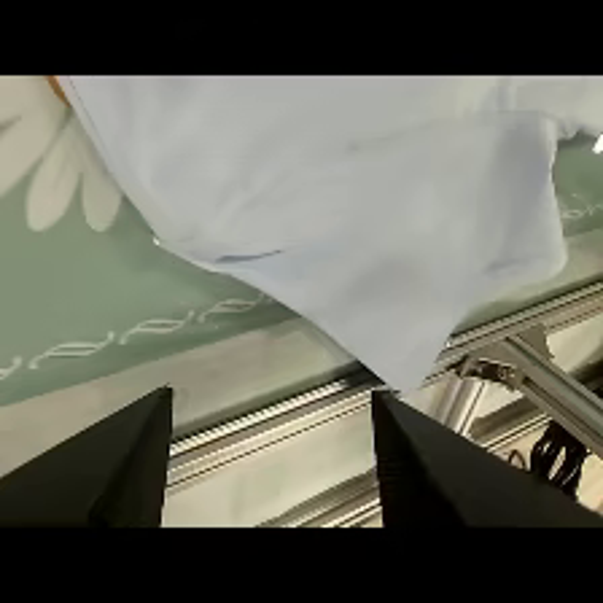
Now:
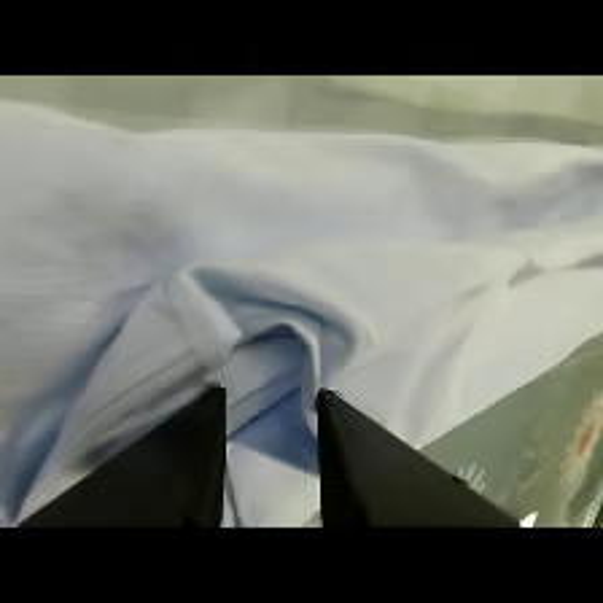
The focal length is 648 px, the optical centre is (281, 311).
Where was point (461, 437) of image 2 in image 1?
out of view
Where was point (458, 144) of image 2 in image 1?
out of view
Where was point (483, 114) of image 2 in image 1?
out of view
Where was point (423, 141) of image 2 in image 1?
out of view
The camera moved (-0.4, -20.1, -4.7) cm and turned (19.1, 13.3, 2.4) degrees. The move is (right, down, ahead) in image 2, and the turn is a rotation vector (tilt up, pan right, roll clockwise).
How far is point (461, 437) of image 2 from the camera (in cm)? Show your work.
In image 1: out of view, so can't triangulate
Depth ≈ 42.8 cm
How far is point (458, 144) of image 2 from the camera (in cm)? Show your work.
In image 1: out of view, so can't triangulate
Depth ≈ 29.2 cm
